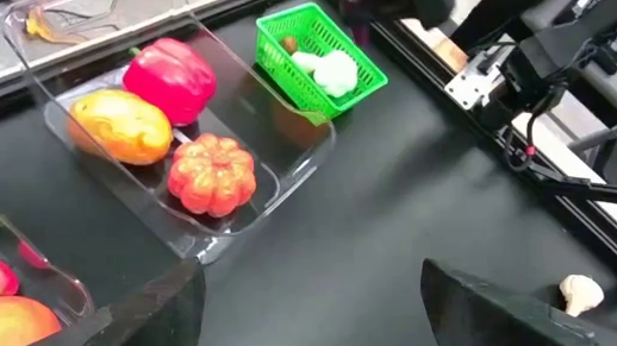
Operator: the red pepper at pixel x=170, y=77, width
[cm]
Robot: Around 7.7 cm.
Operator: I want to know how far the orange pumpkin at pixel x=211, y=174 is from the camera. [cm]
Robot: Around 34.2 cm.
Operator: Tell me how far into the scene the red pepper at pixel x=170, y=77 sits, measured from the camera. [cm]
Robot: Around 36.5 cm.
